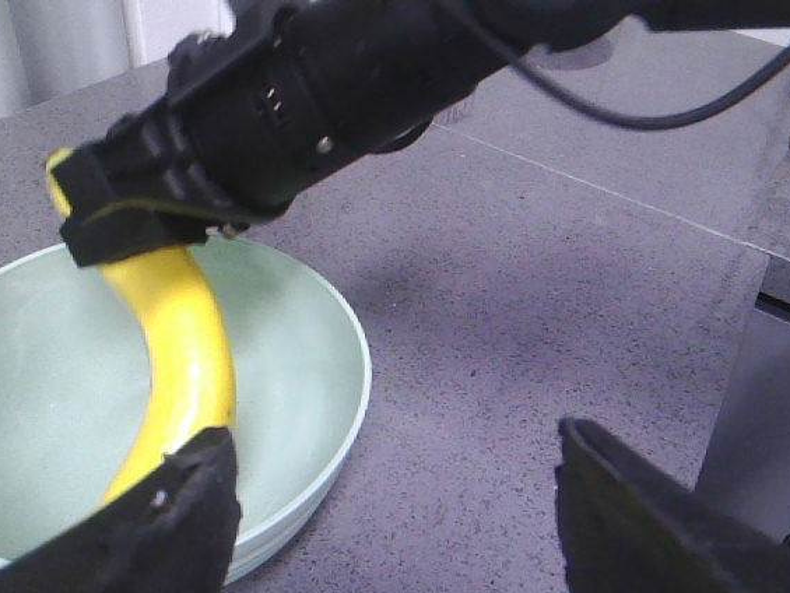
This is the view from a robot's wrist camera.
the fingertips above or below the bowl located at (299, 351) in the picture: below
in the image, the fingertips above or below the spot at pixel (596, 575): above
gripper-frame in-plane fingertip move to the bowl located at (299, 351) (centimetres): 4.8 to the left, then 8.0 down
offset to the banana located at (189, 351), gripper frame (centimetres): 8.8 to the left, then 5.3 down, then 18.1 forward
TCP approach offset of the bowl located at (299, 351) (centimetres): 24.1
